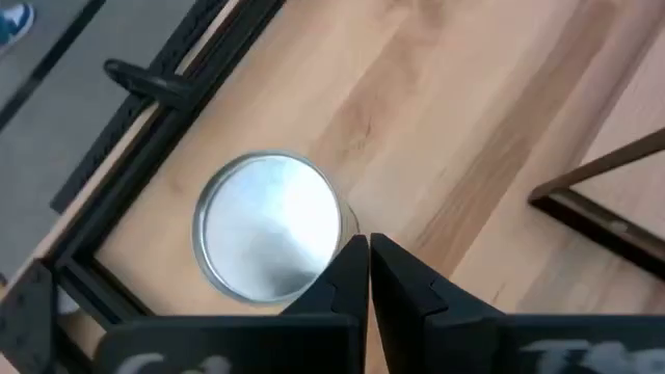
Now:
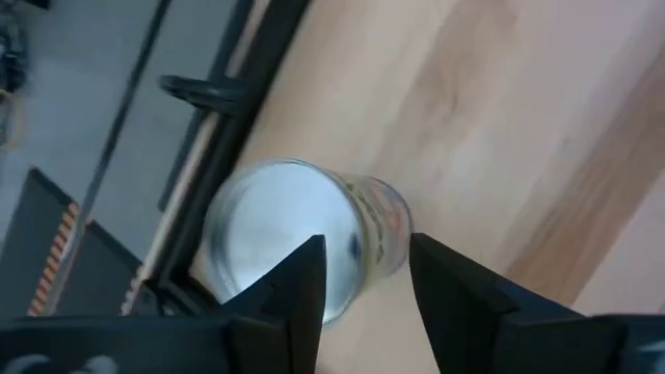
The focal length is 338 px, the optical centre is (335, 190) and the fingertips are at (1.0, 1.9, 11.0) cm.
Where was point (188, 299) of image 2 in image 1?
[91, 280]
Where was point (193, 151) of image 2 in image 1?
[128, 134]
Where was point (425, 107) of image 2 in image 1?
[345, 131]
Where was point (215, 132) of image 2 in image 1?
[155, 120]
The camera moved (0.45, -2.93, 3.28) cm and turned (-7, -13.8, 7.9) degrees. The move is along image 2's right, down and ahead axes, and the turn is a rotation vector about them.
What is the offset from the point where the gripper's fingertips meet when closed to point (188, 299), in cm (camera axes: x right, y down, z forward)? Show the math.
Match in image 1: (91, 280)
Lens distortion: small
Without the rotation = (91, 280) rotated by (7, 13.8, -7.9) degrees = (212, 251)
Shift in y = 251 − 299 = -48 px
Pixels from centre = 251 − 190 = 61 px
Depth = (focal length × move down − pixels from centre × move ahead) / shift = (338 × (-2.93) − 61 × 3.28) / (-48) = (-990.34 − 200.08) / (-48) = -1190.42 / (-48) = 24.8 cm
Right of the camera ≈ -10.9 cm
Down from the camera ≈ 8.1 cm
Offset = (right, down, depth) − fingertips = (-10.9, 8.1, 24.8) − (1.0, 1.9, 11.0) = (-11.9, 6.2, 13.8) cm
Is that point where the fingertips would close? no
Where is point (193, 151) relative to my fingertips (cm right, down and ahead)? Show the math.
Match in image 1: (128, 134)
Lens distortion: small
Without the rotation = (128, 134) rotated by (7, 13.8, -7.9) degrees = (216, 121)
Shift in y = 121 − 151 = -30 px
Pixels from centre = 121 − 190 = -69 px
Depth = (focal length × move down − pixels from centre × move ahead) / shift = (338 × (-2.93) − (-69) × 3.28) / (-30) = (-990.34 − (-226.32)) / (-30) = -764.02 / (-30) = 25.5 cm
Right of the camera = (x − centre x) × depth / focal length = (193 − 335) × 25.5 / 338 = -10.7 cm
Down from the camera = (y − centre y) × depth / focal length = (151 − 190) × 25.5 / 338 = -2.9 cm
Offset = (right, down, depth) − fingertips = (-10.7, -2.9, 25.5) − (1.0, 1.9, 11.0) = (-11.7, -4.8, 14.5) cm
Is that point where the fingertips would close? no
